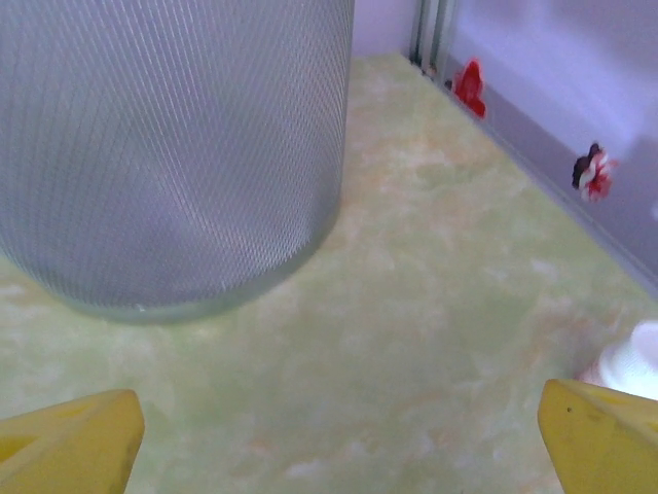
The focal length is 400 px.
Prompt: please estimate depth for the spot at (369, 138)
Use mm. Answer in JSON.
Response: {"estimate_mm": 329}

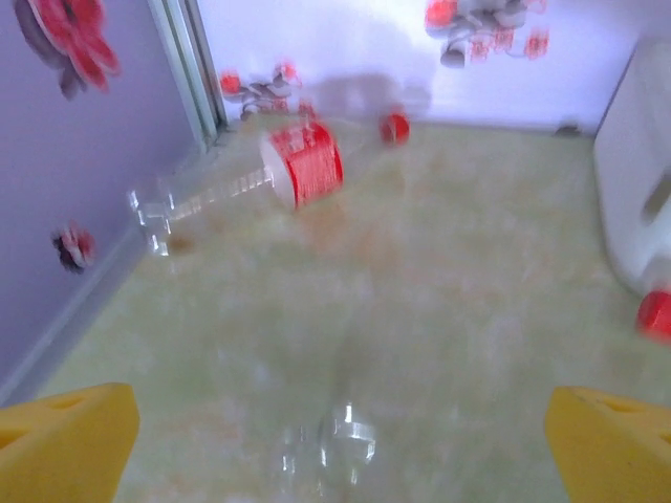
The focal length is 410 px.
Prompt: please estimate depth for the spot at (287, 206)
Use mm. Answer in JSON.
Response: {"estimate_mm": 357}

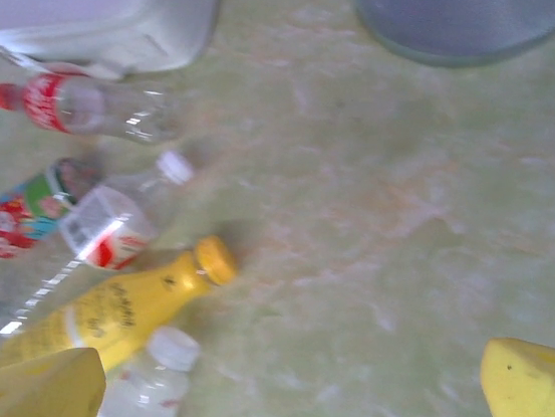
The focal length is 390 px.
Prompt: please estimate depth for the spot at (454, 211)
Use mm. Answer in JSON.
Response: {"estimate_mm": 309}

